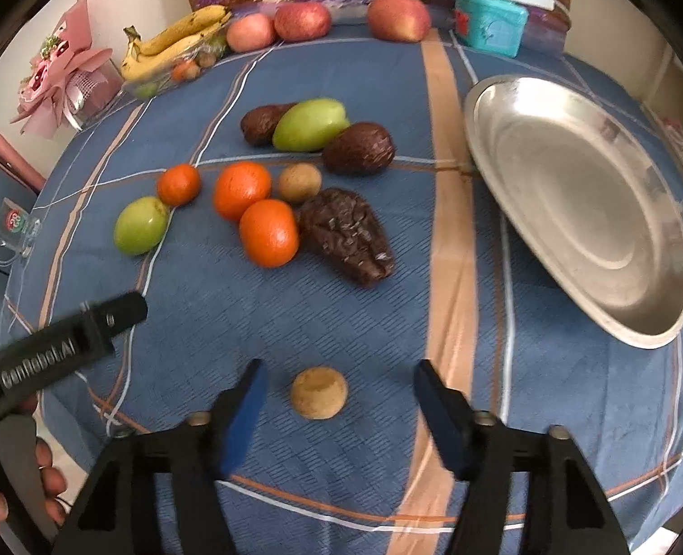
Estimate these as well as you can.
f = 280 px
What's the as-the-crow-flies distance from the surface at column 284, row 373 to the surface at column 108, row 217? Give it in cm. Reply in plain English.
The 3D distance between the surface at column 284, row 373 and the surface at column 108, row 217 comes to 24.6 centimetres.
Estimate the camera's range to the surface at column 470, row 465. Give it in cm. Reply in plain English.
Along the camera's viewing axis, the surface at column 470, row 465 is 5.6 centimetres out.
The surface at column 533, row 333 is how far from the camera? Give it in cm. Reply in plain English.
The range from the camera to the surface at column 533, row 333 is 11.7 centimetres.
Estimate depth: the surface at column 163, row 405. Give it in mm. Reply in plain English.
Measured from the camera, the surface at column 163, row 405 is 130 millimetres away.
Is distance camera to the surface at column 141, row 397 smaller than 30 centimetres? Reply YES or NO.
YES.
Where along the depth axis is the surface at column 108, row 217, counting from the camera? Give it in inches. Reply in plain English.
The depth of the surface at column 108, row 217 is 7.9 inches.
